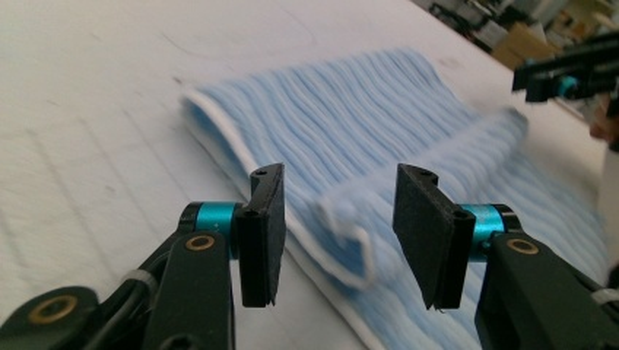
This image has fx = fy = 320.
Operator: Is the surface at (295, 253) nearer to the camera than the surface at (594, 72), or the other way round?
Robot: The surface at (295, 253)
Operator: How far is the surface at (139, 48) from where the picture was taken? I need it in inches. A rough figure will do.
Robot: About 8 in
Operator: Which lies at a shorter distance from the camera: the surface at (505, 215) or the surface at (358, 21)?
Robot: The surface at (505, 215)
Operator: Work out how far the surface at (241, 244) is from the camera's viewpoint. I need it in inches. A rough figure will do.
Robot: About 3 in
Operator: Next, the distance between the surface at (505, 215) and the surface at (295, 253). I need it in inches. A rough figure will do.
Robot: About 4 in
